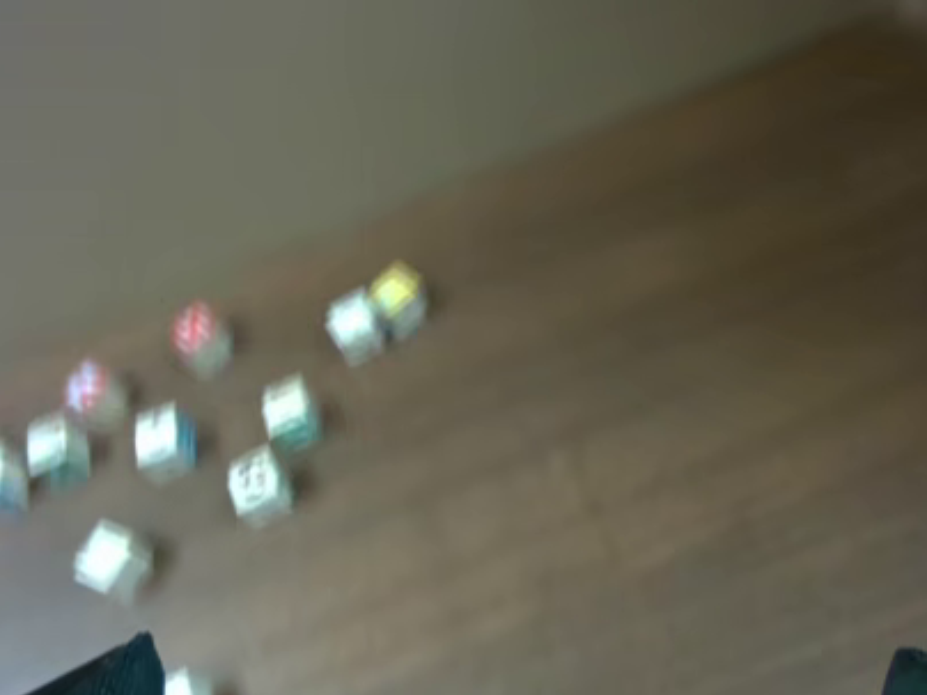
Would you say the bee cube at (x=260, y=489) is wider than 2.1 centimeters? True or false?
True.
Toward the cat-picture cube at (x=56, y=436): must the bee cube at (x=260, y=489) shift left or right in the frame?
Left.
